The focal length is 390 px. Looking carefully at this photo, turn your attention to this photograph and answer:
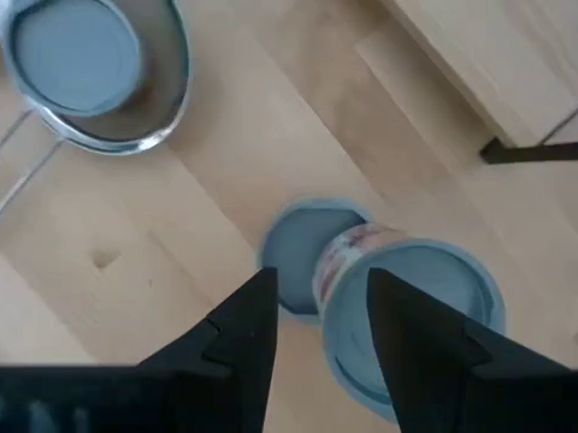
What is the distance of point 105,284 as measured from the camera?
27.0 centimetres

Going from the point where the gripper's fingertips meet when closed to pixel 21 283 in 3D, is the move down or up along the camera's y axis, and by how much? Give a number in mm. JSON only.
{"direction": "down", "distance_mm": 28}

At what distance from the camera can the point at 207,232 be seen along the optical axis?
10.52 inches

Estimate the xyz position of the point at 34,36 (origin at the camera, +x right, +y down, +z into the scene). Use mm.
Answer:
(-129, -91, 195)

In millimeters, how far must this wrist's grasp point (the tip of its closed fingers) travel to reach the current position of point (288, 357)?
185

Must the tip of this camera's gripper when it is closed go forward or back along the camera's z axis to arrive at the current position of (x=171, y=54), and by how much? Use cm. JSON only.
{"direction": "forward", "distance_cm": 10.0}

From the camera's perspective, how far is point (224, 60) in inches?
10.15

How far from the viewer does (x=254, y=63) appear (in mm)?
258

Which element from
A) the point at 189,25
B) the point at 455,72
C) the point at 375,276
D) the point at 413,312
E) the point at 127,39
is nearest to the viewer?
the point at 413,312

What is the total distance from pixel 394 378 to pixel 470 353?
0.099 feet

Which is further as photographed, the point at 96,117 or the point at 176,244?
the point at 176,244

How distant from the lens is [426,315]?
0.074 metres

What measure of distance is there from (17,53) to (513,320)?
13.57 inches

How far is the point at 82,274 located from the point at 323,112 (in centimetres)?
20.0

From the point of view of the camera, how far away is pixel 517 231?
0.268 metres

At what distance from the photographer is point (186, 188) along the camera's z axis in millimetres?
265

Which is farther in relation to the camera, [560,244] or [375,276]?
[560,244]

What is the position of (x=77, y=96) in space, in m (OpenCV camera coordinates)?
(-0.110, -0.063, 0.202)

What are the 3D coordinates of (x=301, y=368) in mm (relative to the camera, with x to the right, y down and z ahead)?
(9, 108, 276)

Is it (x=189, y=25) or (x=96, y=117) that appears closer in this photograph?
(x=96, y=117)

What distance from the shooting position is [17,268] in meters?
0.268

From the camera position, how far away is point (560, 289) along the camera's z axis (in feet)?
0.892

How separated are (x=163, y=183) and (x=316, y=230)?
122mm

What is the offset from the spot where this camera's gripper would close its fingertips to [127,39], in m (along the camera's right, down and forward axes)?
(-0.093, -0.109, 0.088)

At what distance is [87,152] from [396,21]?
22.4 centimetres

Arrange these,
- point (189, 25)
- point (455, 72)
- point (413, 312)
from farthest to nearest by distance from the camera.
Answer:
point (189, 25) → point (455, 72) → point (413, 312)

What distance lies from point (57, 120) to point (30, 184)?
0.054m
